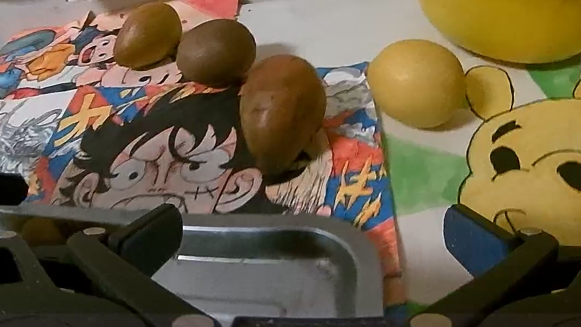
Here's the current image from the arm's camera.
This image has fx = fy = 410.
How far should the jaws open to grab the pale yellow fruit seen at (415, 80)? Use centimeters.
6 centimeters
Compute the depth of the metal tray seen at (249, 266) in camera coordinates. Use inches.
7 inches
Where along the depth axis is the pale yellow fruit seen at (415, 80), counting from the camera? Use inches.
9 inches
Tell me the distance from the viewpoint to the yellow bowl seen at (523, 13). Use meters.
0.24 meters
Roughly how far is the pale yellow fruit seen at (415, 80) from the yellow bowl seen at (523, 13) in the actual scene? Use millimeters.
94 millimeters
